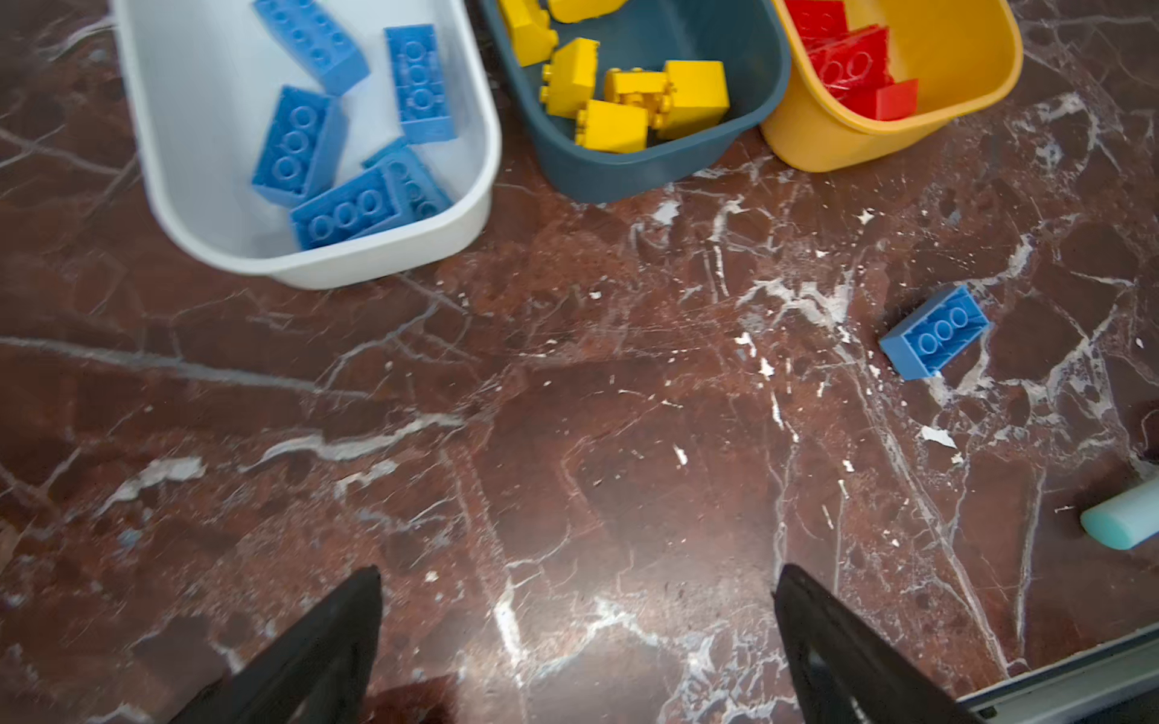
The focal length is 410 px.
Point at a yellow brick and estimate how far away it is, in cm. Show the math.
Position in the image: (609, 124)
Endpoints: (576, 122), (647, 132)
Apparent span = √((647 - 576)² + (132 - 122)²) = 72 px
True span ≈ 4.5 cm
Distance = focal length × true span / apparent span = 410 × 4.5 / 72 = 25.6 cm
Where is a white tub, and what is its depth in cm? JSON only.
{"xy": [207, 69], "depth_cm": 24.4}
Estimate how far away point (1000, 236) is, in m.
0.320
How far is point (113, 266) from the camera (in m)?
0.242
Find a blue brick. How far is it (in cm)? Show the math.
Position in the image: (948, 323)
Endpoints: (894, 367), (974, 301)
Apparent span = √((974 - 894)² + (367 - 301)²) = 104 px
True span ≈ 7.3 cm
Distance = focal length × true span / apparent span = 410 × 7.3 / 104 = 28.8 cm
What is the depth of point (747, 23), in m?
0.257
